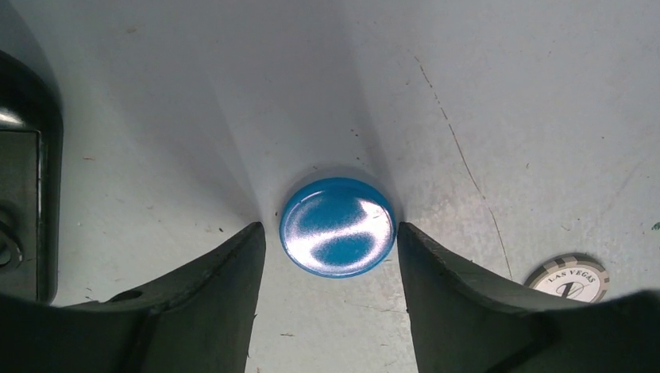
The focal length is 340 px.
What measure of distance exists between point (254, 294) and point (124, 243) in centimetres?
7.6

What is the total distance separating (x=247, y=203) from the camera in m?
0.146

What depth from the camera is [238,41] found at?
0.116 meters

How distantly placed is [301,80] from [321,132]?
0.068ft

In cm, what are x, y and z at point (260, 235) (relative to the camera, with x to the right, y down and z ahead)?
(-2.8, 2.0, 13.8)

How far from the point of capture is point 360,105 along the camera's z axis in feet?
0.411

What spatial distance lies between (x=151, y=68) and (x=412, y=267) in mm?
114

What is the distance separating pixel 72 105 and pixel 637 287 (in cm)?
26.4

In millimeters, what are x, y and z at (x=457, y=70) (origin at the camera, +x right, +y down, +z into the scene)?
(45, -41, 119)

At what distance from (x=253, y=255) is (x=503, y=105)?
108mm

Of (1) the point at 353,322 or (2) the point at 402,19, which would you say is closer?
(2) the point at 402,19

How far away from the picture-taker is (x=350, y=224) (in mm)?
146

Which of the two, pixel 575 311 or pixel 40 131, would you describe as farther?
pixel 40 131

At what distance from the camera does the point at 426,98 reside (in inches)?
4.88

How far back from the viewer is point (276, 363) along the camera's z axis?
0.649ft

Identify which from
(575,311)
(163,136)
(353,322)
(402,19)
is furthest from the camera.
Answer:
(353,322)

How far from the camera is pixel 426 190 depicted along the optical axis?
14.2 cm

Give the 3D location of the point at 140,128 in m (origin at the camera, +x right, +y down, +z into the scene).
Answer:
(-0.072, -0.022, 0.130)

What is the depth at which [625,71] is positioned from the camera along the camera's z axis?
118 millimetres

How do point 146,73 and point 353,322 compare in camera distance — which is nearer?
point 146,73

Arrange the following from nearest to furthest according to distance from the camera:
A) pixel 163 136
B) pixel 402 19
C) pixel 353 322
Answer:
pixel 402 19
pixel 163 136
pixel 353 322

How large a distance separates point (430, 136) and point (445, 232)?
0.047 m

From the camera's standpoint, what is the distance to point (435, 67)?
0.119 m
